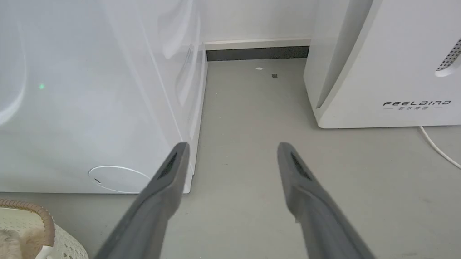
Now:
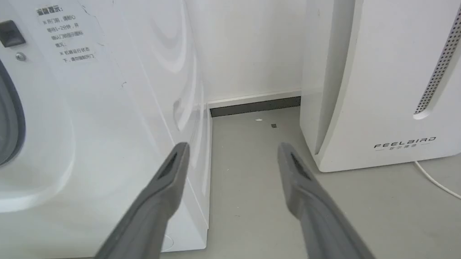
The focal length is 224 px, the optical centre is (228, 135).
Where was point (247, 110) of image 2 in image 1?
[247, 57]
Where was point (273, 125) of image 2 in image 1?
[274, 76]
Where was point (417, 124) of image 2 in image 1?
[438, 82]
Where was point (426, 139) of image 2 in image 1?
[440, 102]
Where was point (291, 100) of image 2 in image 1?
[298, 49]
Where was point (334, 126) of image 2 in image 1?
[346, 74]
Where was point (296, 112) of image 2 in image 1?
[302, 64]
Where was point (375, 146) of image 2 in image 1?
[384, 104]
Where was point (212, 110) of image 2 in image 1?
[208, 52]
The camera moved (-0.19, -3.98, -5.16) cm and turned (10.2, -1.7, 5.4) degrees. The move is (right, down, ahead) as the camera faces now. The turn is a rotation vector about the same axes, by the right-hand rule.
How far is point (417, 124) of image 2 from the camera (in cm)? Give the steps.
Match in image 1: (438, 82)
Lens distortion: too large to triangulate
Depth by eye ≈ 46.6 cm
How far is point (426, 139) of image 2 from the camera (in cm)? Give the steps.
Match in image 1: (440, 102)
Lens distortion: too large to triangulate
Depth by eye ≈ 50.1 cm
